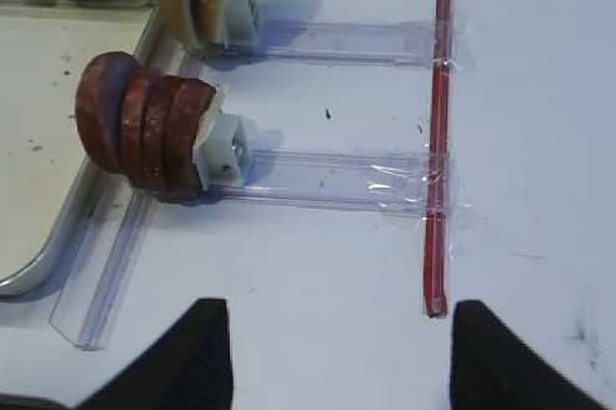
Q1. What is the current distance between the fingertips and the meat patties near (x=145, y=121)?
A1. 21.8 centimetres, roughly.

